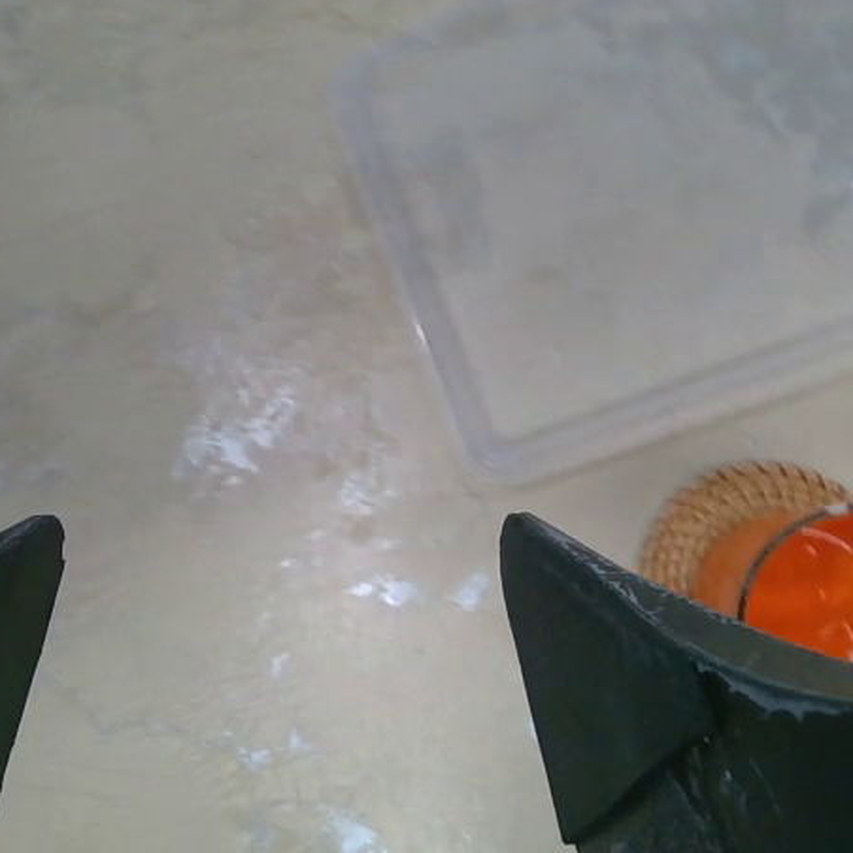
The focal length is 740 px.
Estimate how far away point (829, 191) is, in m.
0.349
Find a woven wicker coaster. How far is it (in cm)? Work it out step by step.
Position in the image: (740, 493)
Endpoints: (640, 565), (812, 470)
Span in pixels = √((812 - 640)² + (565 - 470)²) = 196 px
True span ≈ 8.7 cm
Distance from the camera = focal length × true span / span in pixels = 740 × 8.7 / 196 = 32.8 cm
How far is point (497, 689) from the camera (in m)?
0.353
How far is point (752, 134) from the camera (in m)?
0.361
